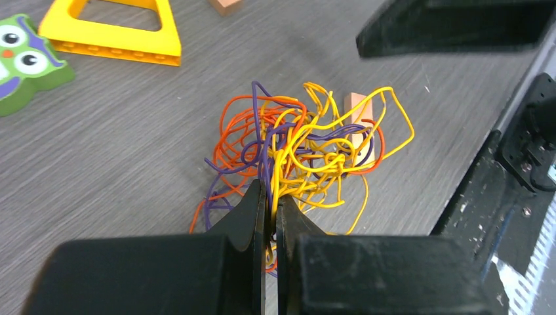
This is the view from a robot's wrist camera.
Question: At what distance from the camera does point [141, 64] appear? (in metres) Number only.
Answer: 0.231

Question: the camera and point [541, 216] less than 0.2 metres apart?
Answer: no

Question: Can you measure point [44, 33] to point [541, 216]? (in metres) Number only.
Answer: 0.522

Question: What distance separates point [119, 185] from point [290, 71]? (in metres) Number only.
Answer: 0.180

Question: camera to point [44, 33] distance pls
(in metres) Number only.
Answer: 0.198

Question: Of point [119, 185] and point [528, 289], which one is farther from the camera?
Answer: point [528, 289]

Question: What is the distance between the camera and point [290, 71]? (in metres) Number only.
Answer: 0.278

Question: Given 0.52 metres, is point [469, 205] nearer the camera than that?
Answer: yes

